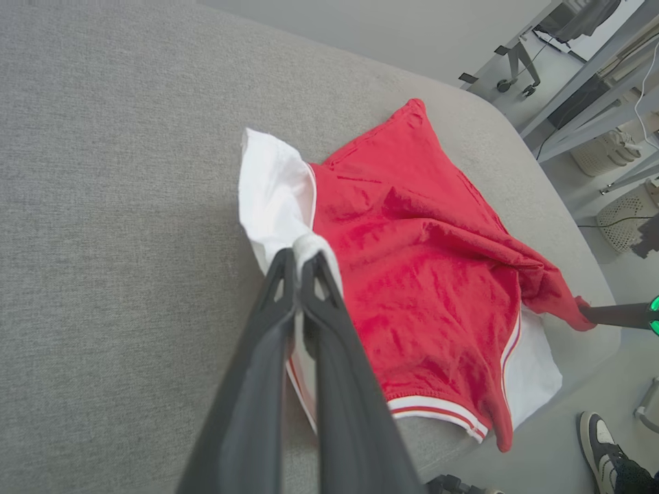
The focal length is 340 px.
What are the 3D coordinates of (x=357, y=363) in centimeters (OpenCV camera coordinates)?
(0.5, 2.3, 6.8)

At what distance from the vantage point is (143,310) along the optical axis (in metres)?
0.185

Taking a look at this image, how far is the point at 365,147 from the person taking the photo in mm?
338

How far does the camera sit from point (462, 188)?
407 mm

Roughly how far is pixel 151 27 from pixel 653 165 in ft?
7.307

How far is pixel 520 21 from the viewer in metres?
0.772

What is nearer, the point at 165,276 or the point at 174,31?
the point at 165,276

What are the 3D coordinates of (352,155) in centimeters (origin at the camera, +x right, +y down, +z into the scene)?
(2.2, -8.7, 32.1)

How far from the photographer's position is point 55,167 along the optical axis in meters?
0.183

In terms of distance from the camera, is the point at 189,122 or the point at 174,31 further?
the point at 174,31

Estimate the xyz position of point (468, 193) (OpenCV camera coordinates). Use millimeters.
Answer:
(160, -62, 409)

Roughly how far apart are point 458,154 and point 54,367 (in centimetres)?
48.0

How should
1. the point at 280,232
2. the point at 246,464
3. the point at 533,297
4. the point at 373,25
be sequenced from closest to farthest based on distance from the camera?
1. the point at 246,464
2. the point at 280,232
3. the point at 533,297
4. the point at 373,25

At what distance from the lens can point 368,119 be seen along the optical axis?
15.15 inches

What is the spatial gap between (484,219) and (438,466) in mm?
257

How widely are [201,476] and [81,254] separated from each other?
180mm

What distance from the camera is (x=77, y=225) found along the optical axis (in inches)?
7.07

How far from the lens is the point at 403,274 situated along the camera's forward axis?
0.301m

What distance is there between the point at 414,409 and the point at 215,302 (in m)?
0.167

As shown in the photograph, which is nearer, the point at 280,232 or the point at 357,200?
the point at 280,232

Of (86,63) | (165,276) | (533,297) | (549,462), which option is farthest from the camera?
(549,462)

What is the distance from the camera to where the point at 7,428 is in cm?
13.6

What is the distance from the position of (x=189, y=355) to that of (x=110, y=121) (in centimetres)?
17.1
